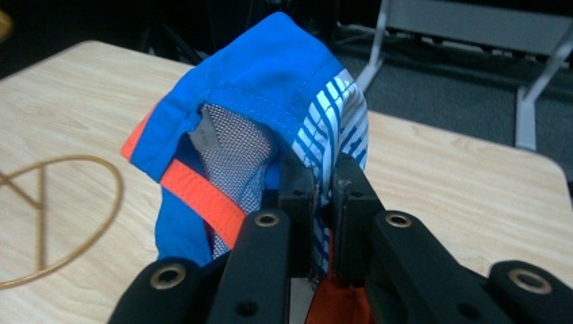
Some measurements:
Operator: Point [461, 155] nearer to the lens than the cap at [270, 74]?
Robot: no
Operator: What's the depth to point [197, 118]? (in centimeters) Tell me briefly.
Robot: That's 9.6 centimeters.
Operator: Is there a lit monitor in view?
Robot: no
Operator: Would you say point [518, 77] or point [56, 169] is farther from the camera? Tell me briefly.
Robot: Point [518, 77] is deeper.
